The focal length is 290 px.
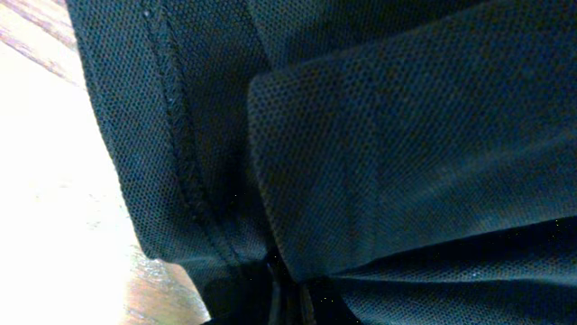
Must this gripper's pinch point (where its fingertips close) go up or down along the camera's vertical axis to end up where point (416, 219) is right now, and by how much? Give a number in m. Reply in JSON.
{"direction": "up", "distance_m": 0.019}

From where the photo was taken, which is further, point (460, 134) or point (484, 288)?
point (484, 288)

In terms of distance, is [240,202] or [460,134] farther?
[240,202]

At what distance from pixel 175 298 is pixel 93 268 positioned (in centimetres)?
3.1

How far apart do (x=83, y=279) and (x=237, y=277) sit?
0.197 feet

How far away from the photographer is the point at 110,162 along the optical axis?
0.275 ft

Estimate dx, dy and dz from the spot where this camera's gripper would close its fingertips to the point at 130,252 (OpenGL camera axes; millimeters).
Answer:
(-54, 3, -4)

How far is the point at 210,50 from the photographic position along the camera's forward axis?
6.8 cm

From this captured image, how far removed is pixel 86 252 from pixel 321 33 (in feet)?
0.338

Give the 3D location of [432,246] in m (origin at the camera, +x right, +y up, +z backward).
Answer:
(0.042, -0.025, -0.087)

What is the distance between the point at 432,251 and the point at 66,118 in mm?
111

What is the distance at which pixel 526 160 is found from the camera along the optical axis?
0.069 metres

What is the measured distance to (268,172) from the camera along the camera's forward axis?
0.209 feet

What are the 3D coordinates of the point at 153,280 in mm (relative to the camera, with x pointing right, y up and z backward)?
(-50, -42, -105)

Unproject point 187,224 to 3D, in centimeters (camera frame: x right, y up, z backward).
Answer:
(-2.8, -1.6, -7.9)

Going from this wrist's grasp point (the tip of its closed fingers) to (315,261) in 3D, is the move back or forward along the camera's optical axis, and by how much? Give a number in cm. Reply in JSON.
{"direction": "back", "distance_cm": 1.8}

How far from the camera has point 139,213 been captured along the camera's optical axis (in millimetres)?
77

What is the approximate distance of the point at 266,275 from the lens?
77mm

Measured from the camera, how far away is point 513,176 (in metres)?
0.072

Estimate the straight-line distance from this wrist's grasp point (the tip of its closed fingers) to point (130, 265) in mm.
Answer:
56

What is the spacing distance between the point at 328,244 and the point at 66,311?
0.111 meters

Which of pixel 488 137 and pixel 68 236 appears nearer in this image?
pixel 488 137

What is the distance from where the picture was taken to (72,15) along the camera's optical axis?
62 millimetres

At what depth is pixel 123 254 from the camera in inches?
3.92

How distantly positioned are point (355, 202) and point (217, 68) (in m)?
0.046
